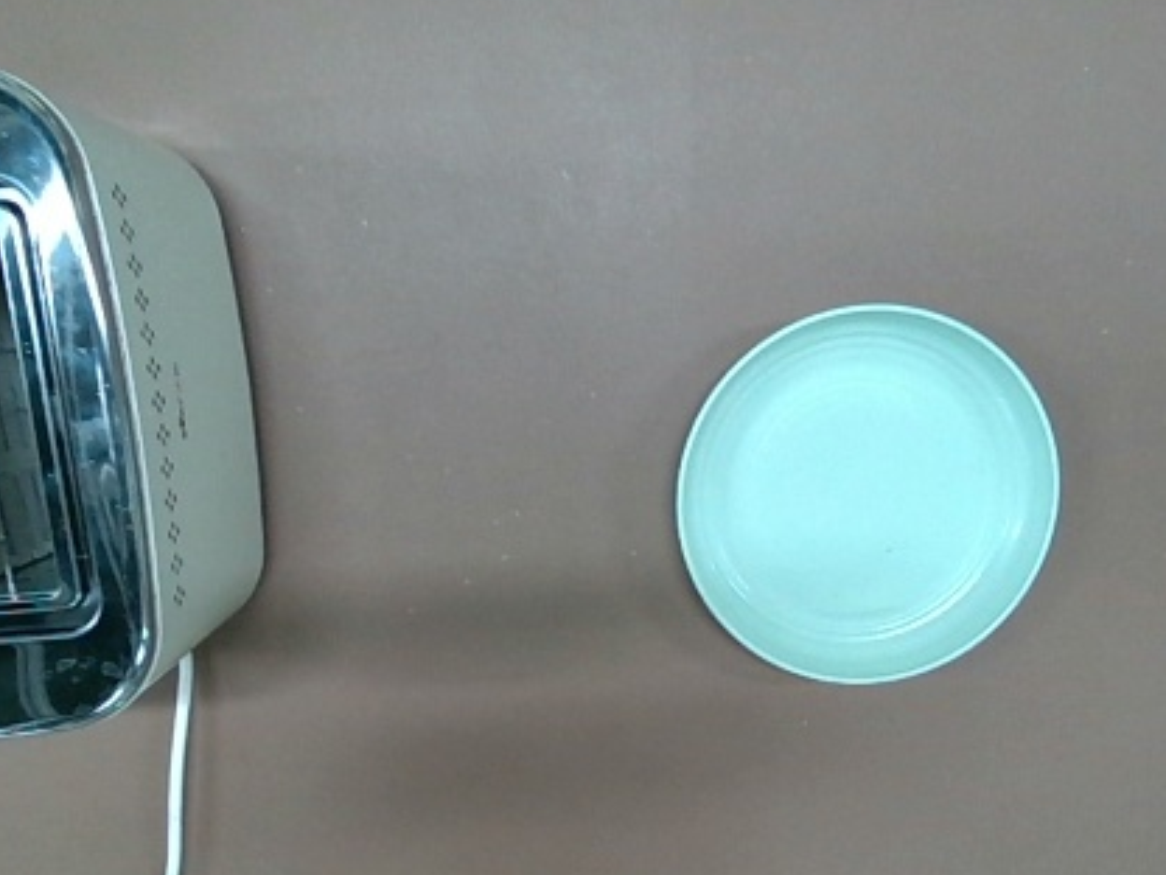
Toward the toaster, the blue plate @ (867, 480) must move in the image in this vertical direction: up.
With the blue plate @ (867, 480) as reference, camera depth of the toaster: closer.
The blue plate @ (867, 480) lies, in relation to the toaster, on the right side of it in the image.
